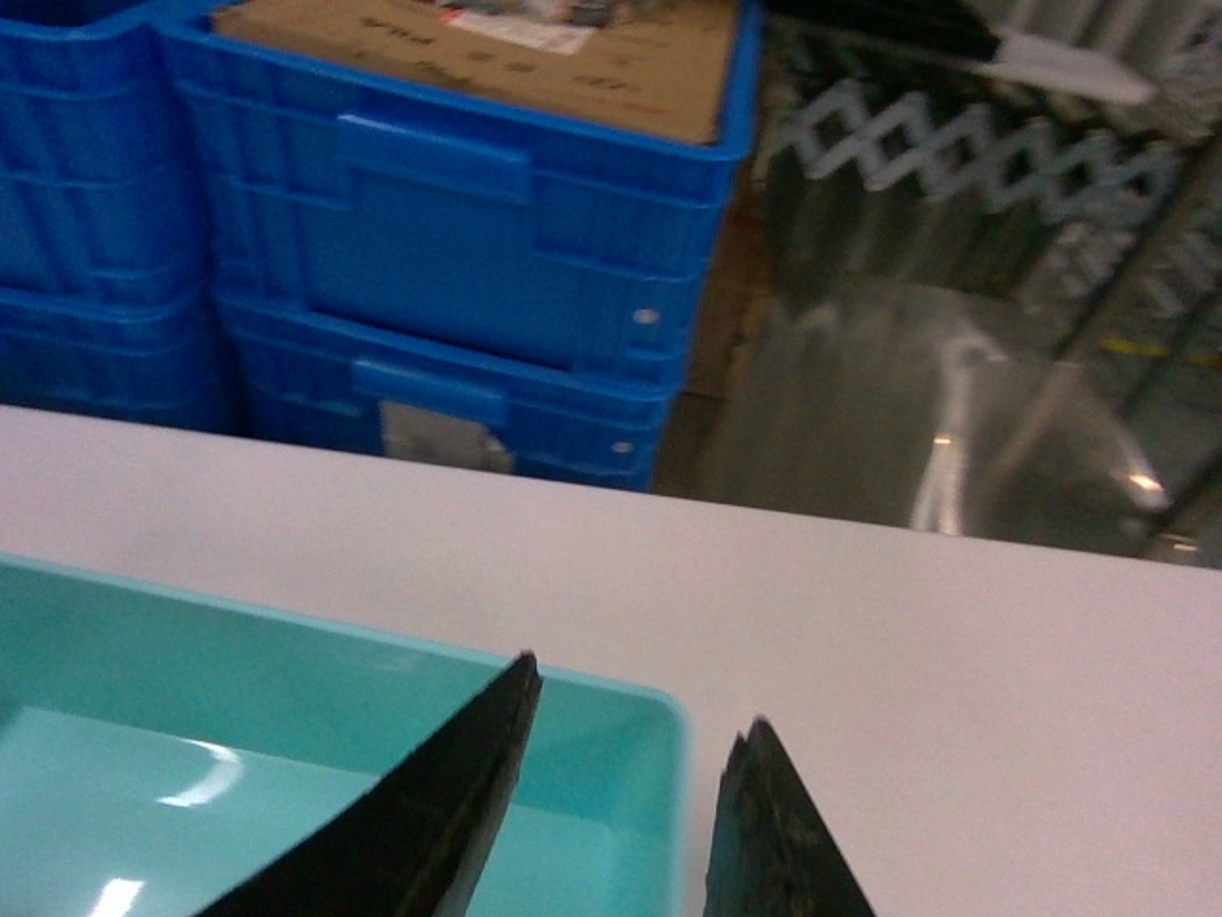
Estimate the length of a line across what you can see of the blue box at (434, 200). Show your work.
True size ≈ 29.3 cm
Opposite edges: (214, 206), (729, 192)
Apparent size = sqrt((729 - 214)^2 + (206 - 192)^2) = 515 px
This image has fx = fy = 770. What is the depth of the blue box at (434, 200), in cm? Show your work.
Distance from the camera = focal length * true size / apparent size = 770 * 29.3 / 515 = 43.8 cm
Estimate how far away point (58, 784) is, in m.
0.297
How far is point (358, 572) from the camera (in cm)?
40.3
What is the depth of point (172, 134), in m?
0.417
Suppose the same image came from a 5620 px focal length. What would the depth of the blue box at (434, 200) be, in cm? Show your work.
Distance from the camera = focal length * true size / apparent size = 5620 * 29.3 / 515 = 319.7 cm
